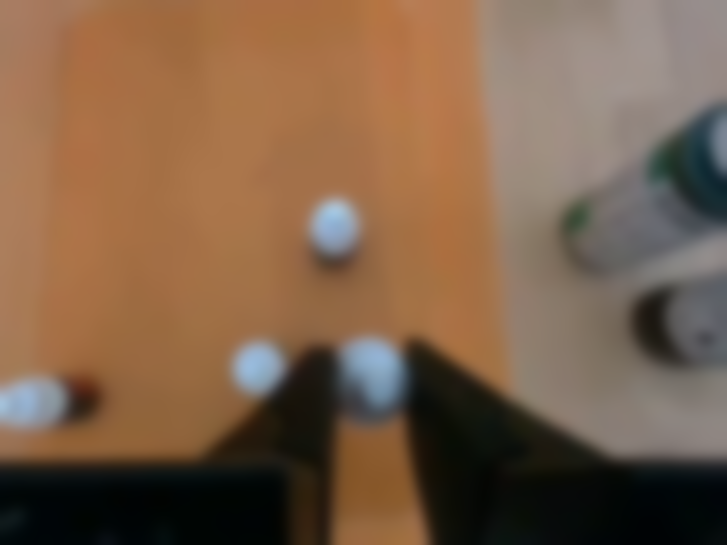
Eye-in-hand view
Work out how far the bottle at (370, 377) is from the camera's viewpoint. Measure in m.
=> 0.091 m from the camera.
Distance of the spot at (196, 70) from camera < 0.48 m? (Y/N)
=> Y.
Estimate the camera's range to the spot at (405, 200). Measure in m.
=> About 0.216 m.
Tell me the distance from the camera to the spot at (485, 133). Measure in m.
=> Close to 0.225 m.
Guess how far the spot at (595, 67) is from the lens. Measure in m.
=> I'd estimate 0.235 m.
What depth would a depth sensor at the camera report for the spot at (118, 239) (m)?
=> Looks like 0.204 m.
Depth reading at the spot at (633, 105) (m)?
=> I'd say 0.232 m.
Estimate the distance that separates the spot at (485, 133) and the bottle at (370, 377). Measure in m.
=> Roughly 0.166 m.
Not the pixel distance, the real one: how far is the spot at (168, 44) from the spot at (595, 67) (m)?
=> Straight line: 0.200 m.
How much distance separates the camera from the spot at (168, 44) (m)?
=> The depth is 0.222 m.
